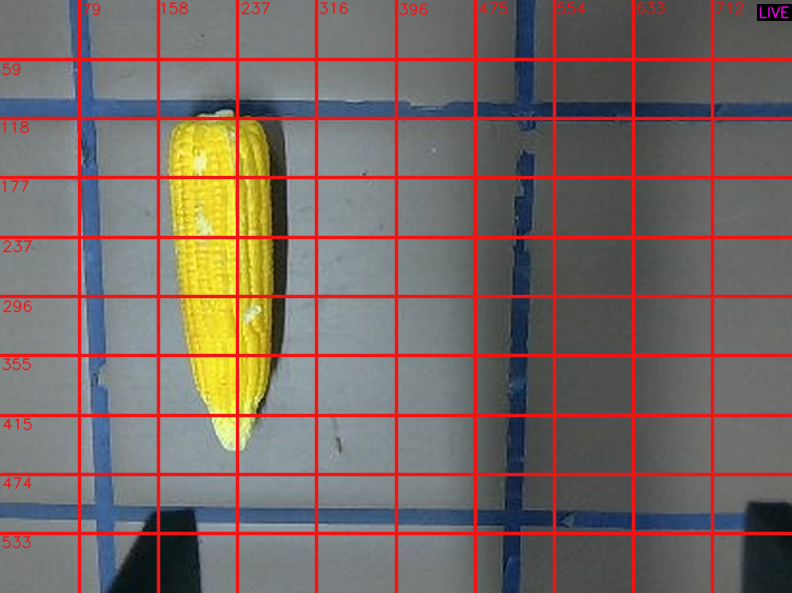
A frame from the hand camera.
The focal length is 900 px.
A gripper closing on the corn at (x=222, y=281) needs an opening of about 4.2 cm.
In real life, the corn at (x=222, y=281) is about 16.1 cm long.
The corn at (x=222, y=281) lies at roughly 39.5 cm from the camera.
